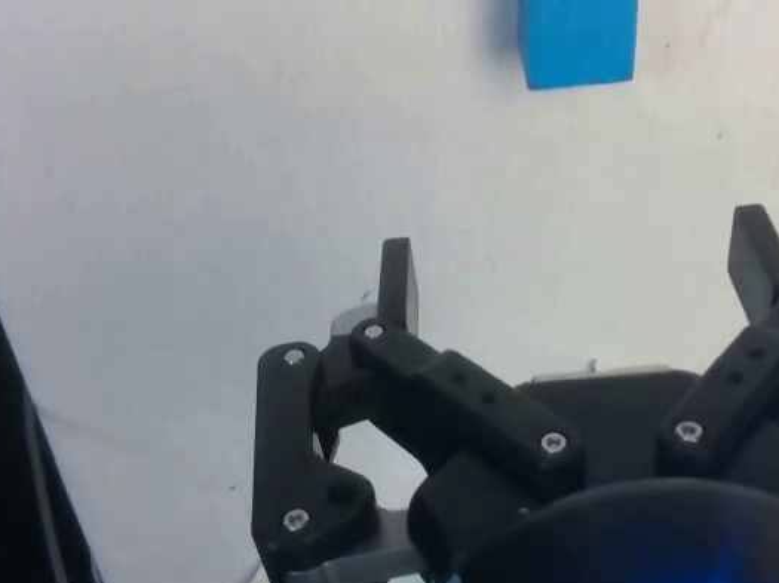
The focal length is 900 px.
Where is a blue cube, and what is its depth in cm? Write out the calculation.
Location: (579, 43)
Endpoints: (521, 44), (635, 44)
Apparent size = 635 - 521 = 114 px
True size ≈ 5.1 cm
Depth = focal length × true size / apparent size = 900 × 5.1 / 114 = 40.3 cm
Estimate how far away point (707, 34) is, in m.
0.458
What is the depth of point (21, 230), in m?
0.526
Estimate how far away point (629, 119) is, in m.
0.488
